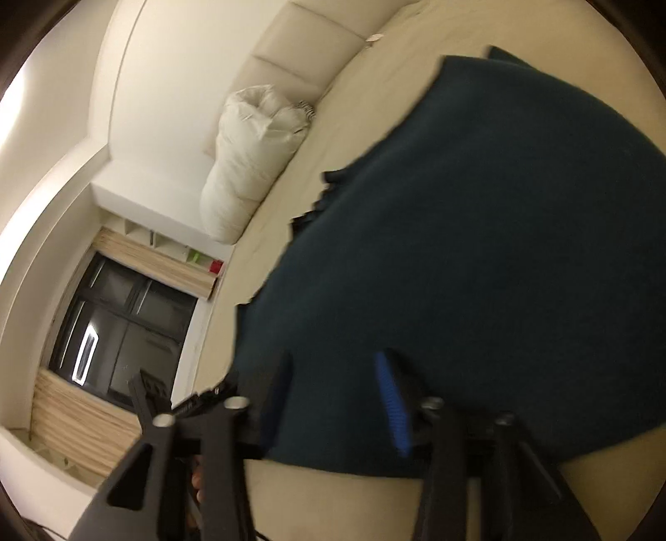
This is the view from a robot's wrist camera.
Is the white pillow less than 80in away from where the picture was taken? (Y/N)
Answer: Y
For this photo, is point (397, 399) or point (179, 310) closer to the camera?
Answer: Point (397, 399)
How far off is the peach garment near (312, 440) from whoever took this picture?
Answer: Peach garment not visible
